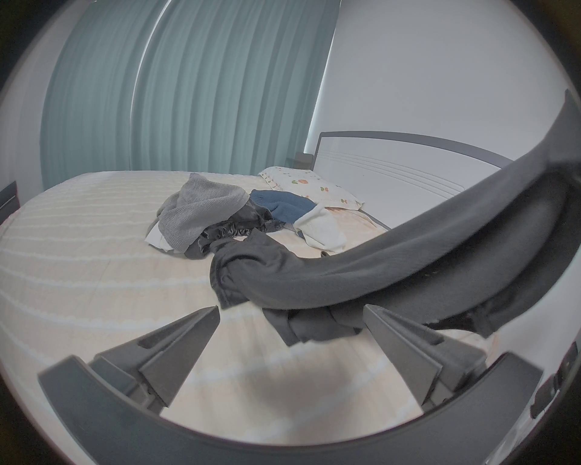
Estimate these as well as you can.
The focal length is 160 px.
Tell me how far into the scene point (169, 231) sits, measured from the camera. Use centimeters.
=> 24.5 cm
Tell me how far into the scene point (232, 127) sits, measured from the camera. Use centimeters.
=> 118.9 cm
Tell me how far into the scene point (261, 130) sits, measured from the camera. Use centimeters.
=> 130.2 cm
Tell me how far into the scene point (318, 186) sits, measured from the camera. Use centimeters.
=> 74.8 cm
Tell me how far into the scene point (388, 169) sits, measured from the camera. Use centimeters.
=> 62.7 cm
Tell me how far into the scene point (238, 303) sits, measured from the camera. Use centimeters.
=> 22.1 cm
